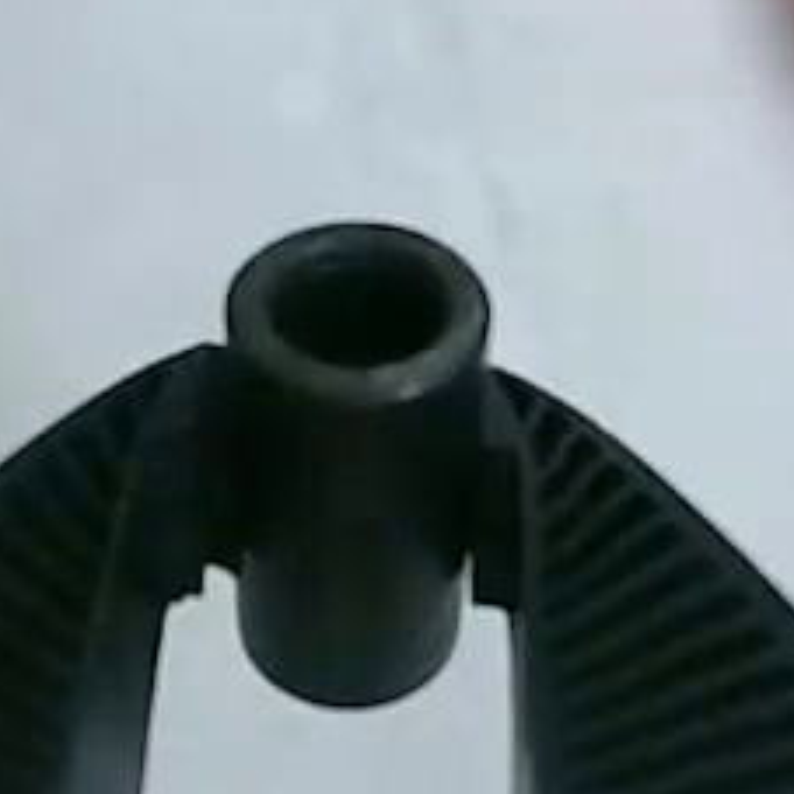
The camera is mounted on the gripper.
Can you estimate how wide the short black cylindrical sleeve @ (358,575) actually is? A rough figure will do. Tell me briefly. For the short black cylindrical sleeve @ (358,575), the width is 2 centimetres.
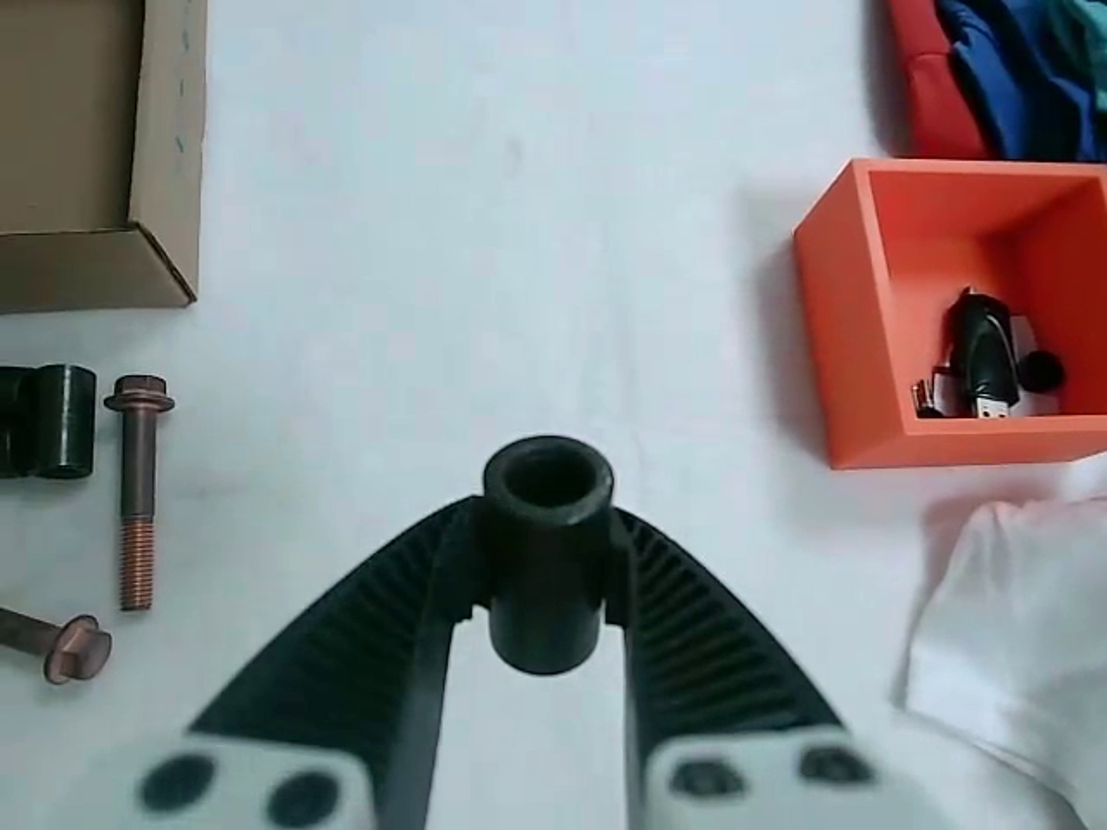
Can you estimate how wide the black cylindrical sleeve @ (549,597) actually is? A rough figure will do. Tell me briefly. For the black cylindrical sleeve @ (549,597), the width is 2 centimetres.
